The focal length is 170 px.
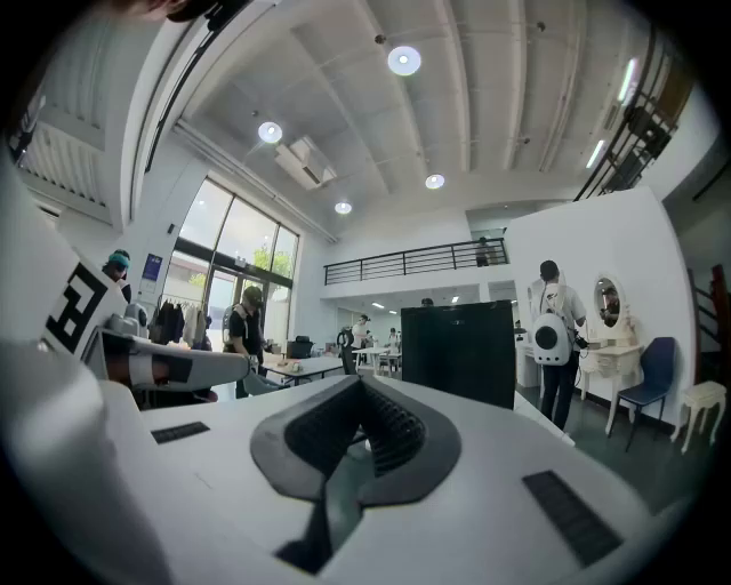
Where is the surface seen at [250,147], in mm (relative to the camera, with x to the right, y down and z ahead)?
(-3277, -4136, 3597)

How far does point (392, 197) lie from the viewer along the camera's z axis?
21.796 feet

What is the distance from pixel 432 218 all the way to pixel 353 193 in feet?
10.678

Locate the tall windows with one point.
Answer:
(230,256)

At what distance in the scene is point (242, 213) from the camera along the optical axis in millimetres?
4312

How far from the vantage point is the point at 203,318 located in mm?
2980

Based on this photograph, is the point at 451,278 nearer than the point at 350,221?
Yes

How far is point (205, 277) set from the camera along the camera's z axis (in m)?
3.347

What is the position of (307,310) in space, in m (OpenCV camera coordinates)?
(-2.073, 0.713, 6.170)

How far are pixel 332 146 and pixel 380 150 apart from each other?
1548 millimetres

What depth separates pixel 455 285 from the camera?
4910mm

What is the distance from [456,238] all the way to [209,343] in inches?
301.31

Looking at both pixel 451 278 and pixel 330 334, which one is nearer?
pixel 451 278

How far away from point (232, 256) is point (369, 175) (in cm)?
528.1

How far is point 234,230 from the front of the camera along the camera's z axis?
4098 millimetres

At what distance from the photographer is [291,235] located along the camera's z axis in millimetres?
6140

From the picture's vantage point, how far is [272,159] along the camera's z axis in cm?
418.6
